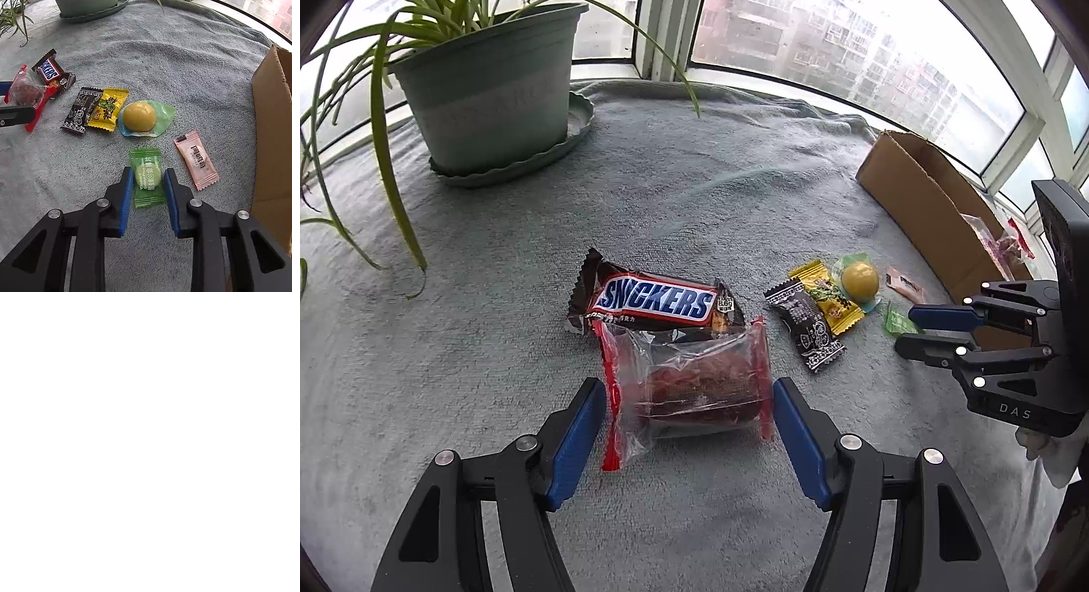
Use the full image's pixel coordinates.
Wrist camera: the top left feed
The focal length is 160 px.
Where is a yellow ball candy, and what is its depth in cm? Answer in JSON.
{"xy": [139, 116], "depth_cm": 12.7}
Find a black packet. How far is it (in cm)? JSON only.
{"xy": [81, 111], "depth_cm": 13.7}
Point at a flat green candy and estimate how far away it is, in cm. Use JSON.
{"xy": [147, 175], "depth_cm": 11.2}
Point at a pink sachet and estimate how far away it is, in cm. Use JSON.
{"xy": [196, 160], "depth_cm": 12.1}
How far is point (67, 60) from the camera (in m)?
0.177
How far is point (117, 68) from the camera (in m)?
0.168
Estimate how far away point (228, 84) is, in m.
0.157
